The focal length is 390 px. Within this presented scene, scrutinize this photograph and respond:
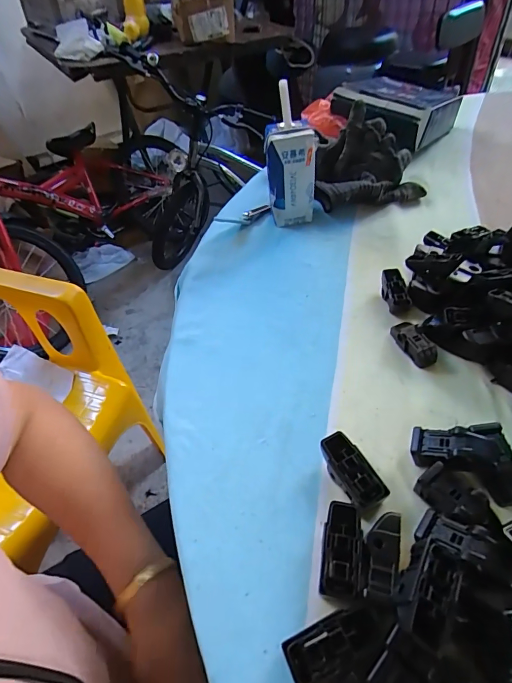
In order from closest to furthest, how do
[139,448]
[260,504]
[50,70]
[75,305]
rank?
[260,504] → [75,305] → [139,448] → [50,70]

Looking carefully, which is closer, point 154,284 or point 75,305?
point 75,305

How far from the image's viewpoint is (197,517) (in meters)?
0.25

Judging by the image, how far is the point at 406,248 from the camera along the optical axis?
0.39 m

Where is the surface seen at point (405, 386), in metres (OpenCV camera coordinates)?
(0.117, 0.035, 0.301)

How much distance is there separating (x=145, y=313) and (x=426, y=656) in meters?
1.56

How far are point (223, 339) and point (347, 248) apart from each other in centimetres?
18.3

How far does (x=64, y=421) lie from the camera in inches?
13.39

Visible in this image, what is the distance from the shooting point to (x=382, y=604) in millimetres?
195

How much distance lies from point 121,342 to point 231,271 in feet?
4.02

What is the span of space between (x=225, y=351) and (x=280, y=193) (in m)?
0.21

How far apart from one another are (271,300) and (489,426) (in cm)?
21.2

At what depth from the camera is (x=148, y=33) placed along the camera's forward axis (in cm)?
149.2

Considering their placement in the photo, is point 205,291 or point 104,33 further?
point 104,33

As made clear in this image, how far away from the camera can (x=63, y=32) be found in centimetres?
143.2

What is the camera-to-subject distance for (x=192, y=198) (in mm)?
1669

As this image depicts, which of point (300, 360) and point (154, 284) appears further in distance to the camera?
point (154, 284)

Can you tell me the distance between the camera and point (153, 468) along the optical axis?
3.800 feet

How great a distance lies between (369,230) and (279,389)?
0.24 m

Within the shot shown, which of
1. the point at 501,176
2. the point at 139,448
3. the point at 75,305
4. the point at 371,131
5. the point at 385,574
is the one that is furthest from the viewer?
the point at 139,448

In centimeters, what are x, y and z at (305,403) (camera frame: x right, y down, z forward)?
(3.9, 4.9, 30.4)

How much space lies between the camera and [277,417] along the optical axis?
29.7cm

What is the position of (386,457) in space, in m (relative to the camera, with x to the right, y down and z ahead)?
(0.091, 0.081, 0.267)
